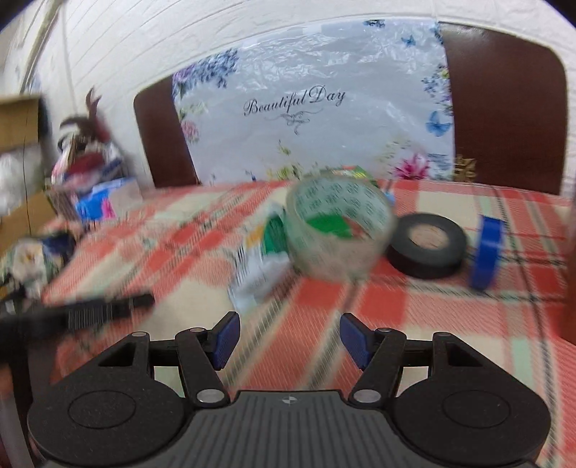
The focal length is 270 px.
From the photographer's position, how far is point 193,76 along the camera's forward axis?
373mm

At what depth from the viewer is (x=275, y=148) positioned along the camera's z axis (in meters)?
0.404

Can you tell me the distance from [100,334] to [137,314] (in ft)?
0.142

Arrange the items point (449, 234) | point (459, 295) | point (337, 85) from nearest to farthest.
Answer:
1. point (459, 295)
2. point (449, 234)
3. point (337, 85)

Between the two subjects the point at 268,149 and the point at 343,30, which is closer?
the point at 343,30

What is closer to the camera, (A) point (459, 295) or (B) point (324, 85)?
(A) point (459, 295)

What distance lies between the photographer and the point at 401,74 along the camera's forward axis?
269 mm

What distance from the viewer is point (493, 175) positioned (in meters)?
0.287

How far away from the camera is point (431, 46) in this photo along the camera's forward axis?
0.229 meters

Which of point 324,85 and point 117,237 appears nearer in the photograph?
point 324,85

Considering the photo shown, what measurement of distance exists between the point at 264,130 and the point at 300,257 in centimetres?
28.2

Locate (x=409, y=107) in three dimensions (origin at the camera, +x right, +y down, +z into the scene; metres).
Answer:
(0.156, -0.194, 0.291)

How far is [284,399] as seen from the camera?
0.056 m

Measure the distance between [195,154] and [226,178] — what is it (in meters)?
0.082

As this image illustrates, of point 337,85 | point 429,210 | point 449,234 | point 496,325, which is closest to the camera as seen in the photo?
point 496,325

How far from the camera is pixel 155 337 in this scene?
0.182m

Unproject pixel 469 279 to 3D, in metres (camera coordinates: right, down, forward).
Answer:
(0.137, 0.020, 0.172)

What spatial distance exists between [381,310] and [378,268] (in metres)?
0.044

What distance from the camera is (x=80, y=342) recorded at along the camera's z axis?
0.181m

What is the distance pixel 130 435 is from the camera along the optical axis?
37 millimetres

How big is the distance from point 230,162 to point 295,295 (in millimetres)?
341

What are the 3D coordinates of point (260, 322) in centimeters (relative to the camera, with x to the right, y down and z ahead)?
(-2.2, 4.7, 18.0)

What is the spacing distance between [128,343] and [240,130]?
40.7 cm
